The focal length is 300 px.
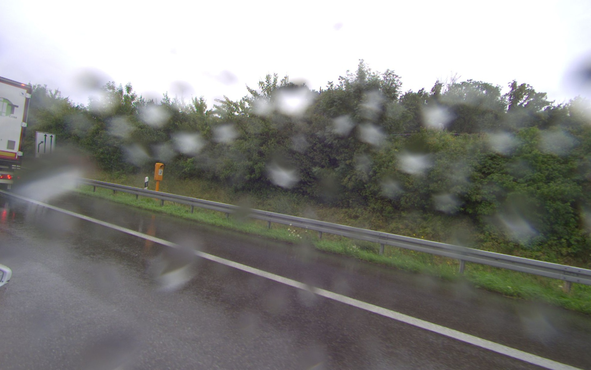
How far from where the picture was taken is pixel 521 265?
6879 millimetres

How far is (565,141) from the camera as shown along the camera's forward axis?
32.7ft

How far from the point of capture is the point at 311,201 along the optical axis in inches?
563

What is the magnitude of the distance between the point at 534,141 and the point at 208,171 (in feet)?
52.3

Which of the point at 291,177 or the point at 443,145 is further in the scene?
the point at 291,177

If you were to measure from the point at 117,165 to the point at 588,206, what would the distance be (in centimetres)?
2672

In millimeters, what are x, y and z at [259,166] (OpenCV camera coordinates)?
(-1833, -1244, 14694)

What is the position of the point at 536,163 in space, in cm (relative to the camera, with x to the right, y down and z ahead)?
(756, -89, 957)

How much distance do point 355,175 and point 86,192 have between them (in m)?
14.1

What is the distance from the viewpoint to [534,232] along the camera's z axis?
966 centimetres

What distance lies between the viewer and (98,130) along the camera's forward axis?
23.9m

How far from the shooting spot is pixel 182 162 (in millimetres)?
19509

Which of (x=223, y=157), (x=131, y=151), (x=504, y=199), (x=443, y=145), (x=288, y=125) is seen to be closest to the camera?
(x=504, y=199)

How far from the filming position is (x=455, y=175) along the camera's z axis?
1042cm

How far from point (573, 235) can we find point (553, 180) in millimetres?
1801

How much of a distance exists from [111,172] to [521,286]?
2600cm

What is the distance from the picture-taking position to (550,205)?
904 centimetres

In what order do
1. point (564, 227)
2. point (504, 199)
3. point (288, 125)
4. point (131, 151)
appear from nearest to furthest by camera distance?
point (564, 227) → point (504, 199) → point (288, 125) → point (131, 151)

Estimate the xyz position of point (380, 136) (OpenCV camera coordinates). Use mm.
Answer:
(3543, -2313, 12839)

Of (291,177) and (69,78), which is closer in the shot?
(69,78)

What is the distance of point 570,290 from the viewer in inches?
255

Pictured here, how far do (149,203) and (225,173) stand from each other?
391 centimetres

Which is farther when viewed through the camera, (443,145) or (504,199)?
(443,145)
